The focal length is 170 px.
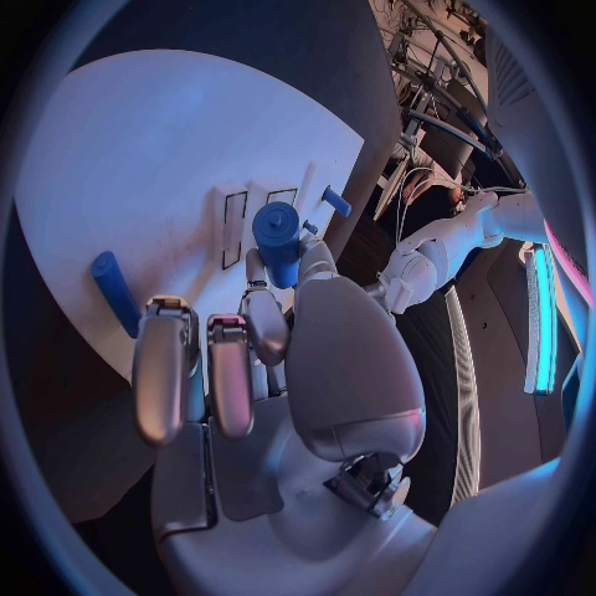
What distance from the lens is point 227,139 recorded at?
0.261ft

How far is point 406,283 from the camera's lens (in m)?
0.264

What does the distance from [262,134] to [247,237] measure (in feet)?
0.218

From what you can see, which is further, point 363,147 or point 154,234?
point 363,147

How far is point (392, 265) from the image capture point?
0.991 feet

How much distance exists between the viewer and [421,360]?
4.173ft

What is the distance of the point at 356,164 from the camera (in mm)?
278

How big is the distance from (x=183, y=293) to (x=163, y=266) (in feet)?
0.105

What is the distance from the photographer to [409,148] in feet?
2.906

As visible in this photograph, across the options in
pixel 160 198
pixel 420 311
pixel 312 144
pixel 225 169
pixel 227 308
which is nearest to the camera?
pixel 160 198

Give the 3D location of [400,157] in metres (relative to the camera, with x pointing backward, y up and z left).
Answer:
(-1.188, 1.075, -1.024)

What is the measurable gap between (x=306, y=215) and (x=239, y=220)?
0.122m

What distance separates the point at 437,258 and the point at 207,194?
1.276ft

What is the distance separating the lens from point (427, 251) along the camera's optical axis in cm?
26.9

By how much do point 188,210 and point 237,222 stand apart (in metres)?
0.037

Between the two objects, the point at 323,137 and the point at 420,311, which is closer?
the point at 323,137

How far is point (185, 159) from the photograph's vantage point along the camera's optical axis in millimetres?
67

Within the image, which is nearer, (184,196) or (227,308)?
(184,196)

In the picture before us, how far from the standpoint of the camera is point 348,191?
0.333 m

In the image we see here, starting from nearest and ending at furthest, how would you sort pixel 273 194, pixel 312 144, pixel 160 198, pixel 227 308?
1. pixel 160 198
2. pixel 273 194
3. pixel 312 144
4. pixel 227 308

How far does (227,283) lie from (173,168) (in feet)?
0.369

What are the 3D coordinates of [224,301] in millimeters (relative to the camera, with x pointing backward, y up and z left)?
(-179, -3, 78)

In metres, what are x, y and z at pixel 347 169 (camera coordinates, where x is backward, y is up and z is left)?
(-0.246, 0.175, -0.092)
